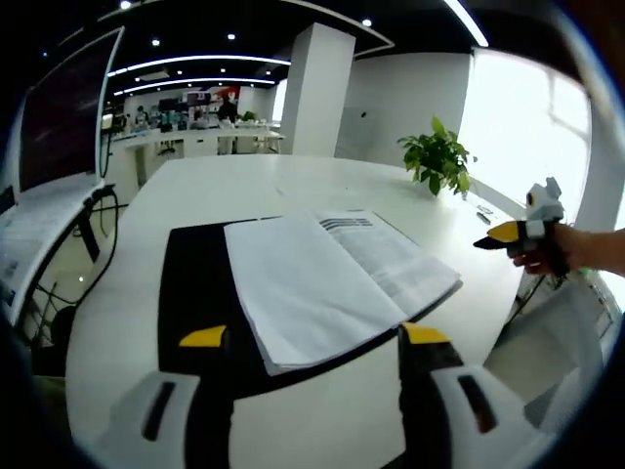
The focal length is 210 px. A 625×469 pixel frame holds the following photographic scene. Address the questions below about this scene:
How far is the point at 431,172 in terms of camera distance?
2.585 feet

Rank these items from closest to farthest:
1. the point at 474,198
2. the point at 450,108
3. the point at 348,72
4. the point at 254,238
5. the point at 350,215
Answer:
the point at 254,238 < the point at 350,215 < the point at 474,198 < the point at 450,108 < the point at 348,72

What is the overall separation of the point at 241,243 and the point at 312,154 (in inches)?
112.51

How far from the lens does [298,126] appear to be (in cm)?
258.5

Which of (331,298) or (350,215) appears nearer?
(331,298)

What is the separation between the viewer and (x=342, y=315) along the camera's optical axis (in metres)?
0.237

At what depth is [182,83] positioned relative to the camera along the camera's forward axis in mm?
4159

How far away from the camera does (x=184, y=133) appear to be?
2060mm

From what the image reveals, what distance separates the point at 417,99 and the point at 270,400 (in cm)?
335.7

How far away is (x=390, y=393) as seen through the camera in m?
0.155

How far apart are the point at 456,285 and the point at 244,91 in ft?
24.793

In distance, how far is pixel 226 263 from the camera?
0.288 m

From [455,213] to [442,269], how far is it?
1.886 ft

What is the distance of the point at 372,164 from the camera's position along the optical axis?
131.2 cm

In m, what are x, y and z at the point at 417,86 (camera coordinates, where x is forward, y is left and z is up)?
(2.170, -1.517, 2.179)

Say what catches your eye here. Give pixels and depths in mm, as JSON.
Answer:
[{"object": "potted plant", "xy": [437, 161], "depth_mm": 773}, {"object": "blank page", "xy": [312, 294], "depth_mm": 261}]

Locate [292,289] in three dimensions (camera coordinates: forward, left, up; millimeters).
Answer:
(265, 30, -74)

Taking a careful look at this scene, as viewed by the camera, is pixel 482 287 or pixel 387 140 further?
pixel 387 140
